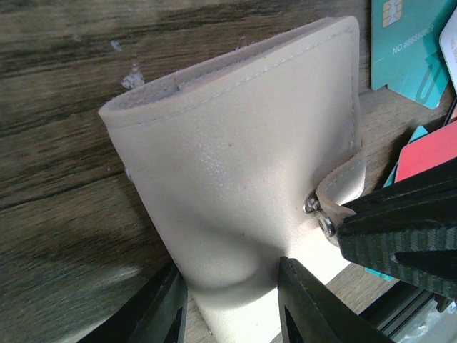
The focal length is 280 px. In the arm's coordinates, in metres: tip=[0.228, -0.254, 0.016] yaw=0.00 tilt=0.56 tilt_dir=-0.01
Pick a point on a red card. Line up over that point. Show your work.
Red card: at (435, 149)
Going straight down, the gripper lands at: (233, 276)
Error right in the picture ≈ 0.140 m
Error up in the picture ≈ 0.015 m
Picture right, in the arm's axes = (cos(yaw), sin(yaw)) = (cos(0.00), sin(0.00)) = (1.000, 0.000)
Picture up, in the arm's axes = (-sin(yaw), cos(yaw)) = (0.000, 1.000)
Move = error right × picture right + error up × picture up = 0.140 × (1.000, 0.000) + 0.015 × (0.000, 1.000) = (0.140, 0.015) m
New position = tip + move = (0.228, -0.254) + (0.140, 0.015) = (0.368, -0.239) m
Length of the move = √(0.140² + 0.015²) = 0.141 m
Lined up before moving (within 0.02 m)? 0.141 ≥ 0.02, so no
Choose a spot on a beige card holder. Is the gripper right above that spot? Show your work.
Beige card holder: at (226, 142)
Going straight down, the gripper lands at: (233, 276)
Error right in the picture ≈ -0.005 m
Error up in the picture ≈ 0.050 m
Picture right, in the arm's axes = (cos(yaw), sin(yaw)) = (cos(0.00), sin(0.00)) = (1.000, 0.000)
Picture up, in the arm's axes = (-sin(yaw), cos(yaw)) = (0.000, 1.000)
Move = error right × picture right + error up × picture up = -0.005 × (1.000, 0.000) + 0.050 × (0.000, 1.000) = (-0.005, 0.050) m
New position = tip + move = (0.228, -0.254) + (-0.005, 0.050) = (0.223, -0.204) m
Length of the move = √((-0.005)² + 0.050²) = 0.050 m
Lined up (within 0.02 m)? 0.050 ≥ 0.02, so no
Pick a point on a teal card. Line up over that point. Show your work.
Teal card: at (408, 64)
Going straight down, the gripper lands at: (233, 276)
Error right in the picture ≈ 0.097 m
Error up in the picture ≈ 0.062 m
Picture right, in the arm's axes = (cos(yaw), sin(yaw)) = (cos(0.00), sin(0.00)) = (1.000, 0.000)
Picture up, in the arm's axes = (-sin(yaw), cos(yaw)) = (0.000, 1.000)
Move = error right × picture right + error up × picture up = 0.097 × (1.000, 0.000) + 0.062 × (0.000, 1.000) = (0.097, 0.062) m
New position = tip + move = (0.228, -0.254) + (0.097, 0.062) = (0.325, -0.192) m
Length of the move = √(0.097² + 0.062²) = 0.115 m
Lined up before moving (within 0.02 m)? 0.115 ≥ 0.02, so no
